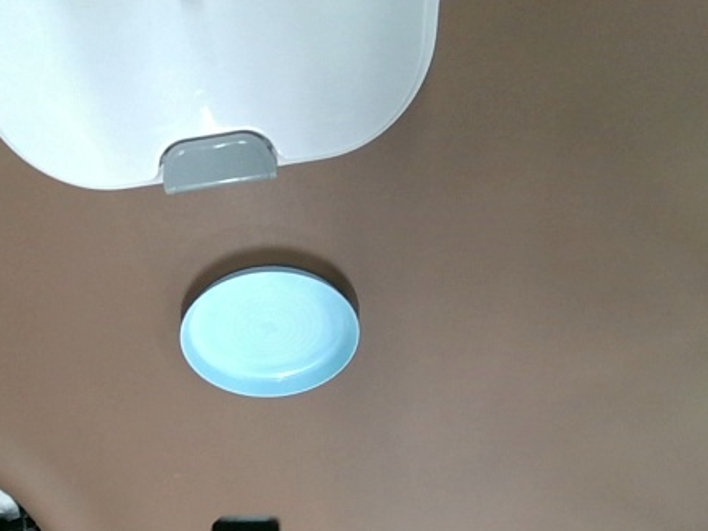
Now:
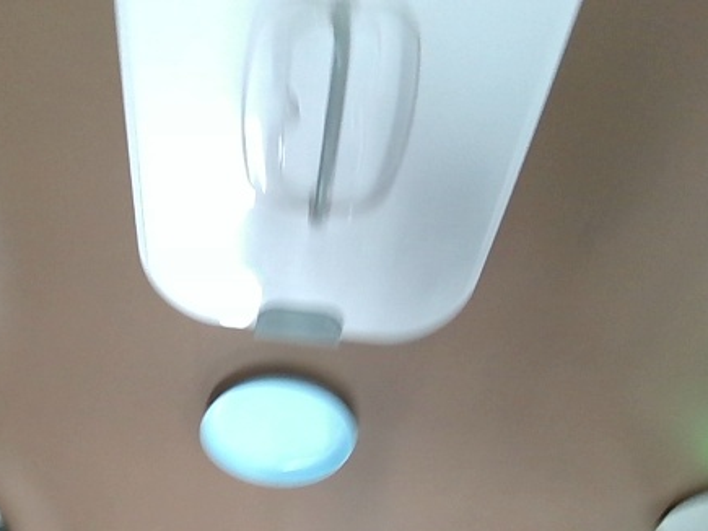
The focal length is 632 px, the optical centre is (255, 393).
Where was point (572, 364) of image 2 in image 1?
[603, 159]
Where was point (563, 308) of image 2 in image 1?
[578, 83]
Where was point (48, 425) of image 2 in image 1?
[20, 388]
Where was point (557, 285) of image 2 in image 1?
[563, 52]
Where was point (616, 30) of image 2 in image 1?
out of view
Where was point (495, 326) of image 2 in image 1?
[494, 133]
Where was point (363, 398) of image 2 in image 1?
[355, 272]
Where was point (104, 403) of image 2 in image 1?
[70, 347]
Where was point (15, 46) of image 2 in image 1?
out of view
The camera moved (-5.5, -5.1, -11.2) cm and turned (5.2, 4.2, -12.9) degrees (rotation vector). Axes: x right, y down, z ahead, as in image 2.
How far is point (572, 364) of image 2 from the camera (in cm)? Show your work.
In image 1: (603, 159)
Lens distortion: small
With the camera's turn undone = (603, 159) rotated by (-5.2, -4.2, 12.9) degrees = (572, 302)
Shift in y = 302 - 364 = -62 px
Pixels from centre = 302 - 393 = -91 px
Depth = (focal length * move down - pixels from centre * move ahead) / shift = (632 * (-5.1) - (-91) * (-11.2)) / (-62) = (-3223.2 - 1019.2) / (-62) = -4242.4 / (-62) = 68.4 cm
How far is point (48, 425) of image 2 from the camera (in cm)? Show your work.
In image 1: (20, 388)
Lens distortion: small
With the camera's turn undone = (20, 388) rotated by (-5.2, -4.2, 12.9) degrees = (-33, 386)
Shift in x = -33 - 48 = -81 px
Pixels from centre = -33 - 255 = -288 px
Depth = (focal length * move right - pixels from centre * move ahead) / shift = (632 * (-5.5) - (-288) * (-11.2)) / (-81) = (-3476 - 3225.6) / (-81) = -6701.6 / (-81) = 82.7 cm
